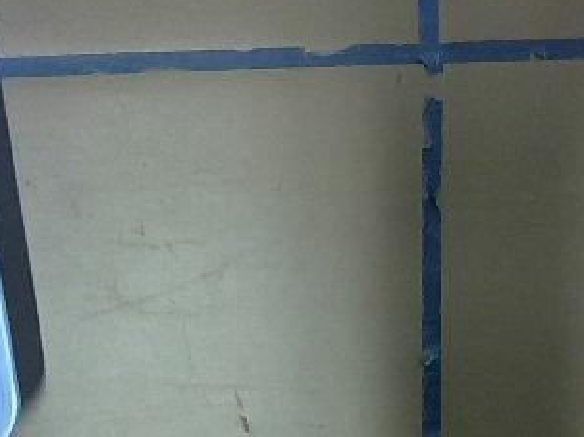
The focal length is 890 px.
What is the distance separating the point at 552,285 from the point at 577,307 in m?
0.018

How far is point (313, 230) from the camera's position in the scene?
1.528ft

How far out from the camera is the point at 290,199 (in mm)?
464

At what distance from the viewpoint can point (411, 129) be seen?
45.8 centimetres

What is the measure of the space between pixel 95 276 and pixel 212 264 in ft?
0.206

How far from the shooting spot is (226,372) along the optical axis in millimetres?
477

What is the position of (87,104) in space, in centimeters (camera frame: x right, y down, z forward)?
(-10.3, -5.7, 46.0)

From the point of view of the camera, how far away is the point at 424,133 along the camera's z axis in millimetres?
458

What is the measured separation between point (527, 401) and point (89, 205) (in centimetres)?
25.5

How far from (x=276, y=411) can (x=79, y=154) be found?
0.560 ft

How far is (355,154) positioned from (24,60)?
0.173 m

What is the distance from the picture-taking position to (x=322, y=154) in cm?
46.0

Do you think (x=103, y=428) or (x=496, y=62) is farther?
(x=103, y=428)

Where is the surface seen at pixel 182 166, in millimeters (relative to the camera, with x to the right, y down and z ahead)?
(-56, -26, 463)

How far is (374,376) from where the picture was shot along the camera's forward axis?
475mm

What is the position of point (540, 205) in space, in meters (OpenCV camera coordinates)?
(0.128, -0.007, 0.461)

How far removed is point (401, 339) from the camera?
1.549 ft

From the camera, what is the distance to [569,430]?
1.563ft

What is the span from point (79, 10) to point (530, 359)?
0.293 meters
